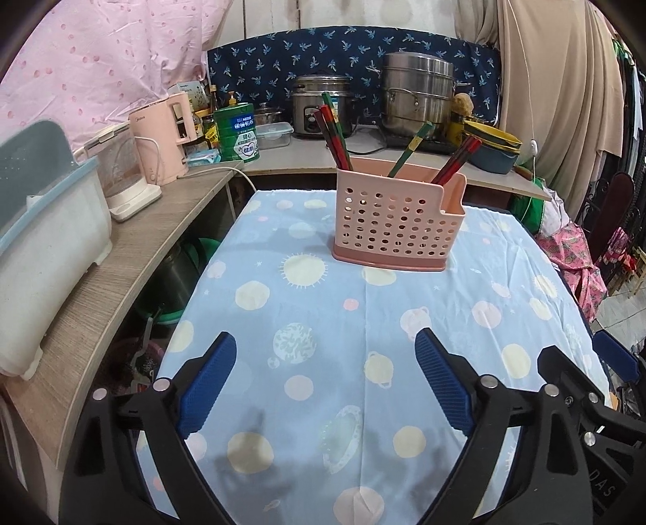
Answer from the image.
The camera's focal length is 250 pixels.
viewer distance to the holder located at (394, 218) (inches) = 12.5
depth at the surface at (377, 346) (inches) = 10.7
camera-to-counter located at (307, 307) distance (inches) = 12.4
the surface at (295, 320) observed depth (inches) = 11.8
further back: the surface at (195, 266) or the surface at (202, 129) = surface at (202, 129)
